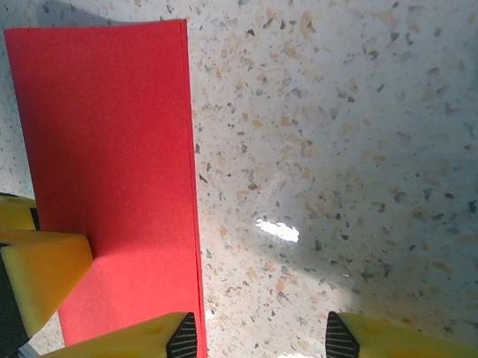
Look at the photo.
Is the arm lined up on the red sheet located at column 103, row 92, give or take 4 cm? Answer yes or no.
No.
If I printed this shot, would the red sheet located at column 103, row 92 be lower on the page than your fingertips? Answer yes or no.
No.
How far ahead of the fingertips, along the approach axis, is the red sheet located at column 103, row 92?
65 mm.
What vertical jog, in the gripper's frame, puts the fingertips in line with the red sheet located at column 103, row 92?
Up: 52 mm.
